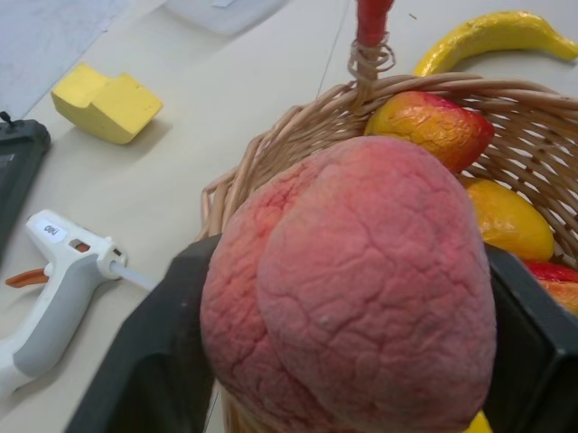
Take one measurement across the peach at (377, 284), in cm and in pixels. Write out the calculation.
Real span ≈ 5.1 cm
Endpoints: (204, 284), (490, 284)
Apparent span = 490 - 204 = 286 px
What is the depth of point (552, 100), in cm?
16.6
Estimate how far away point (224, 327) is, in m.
0.062
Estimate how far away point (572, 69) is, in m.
0.293
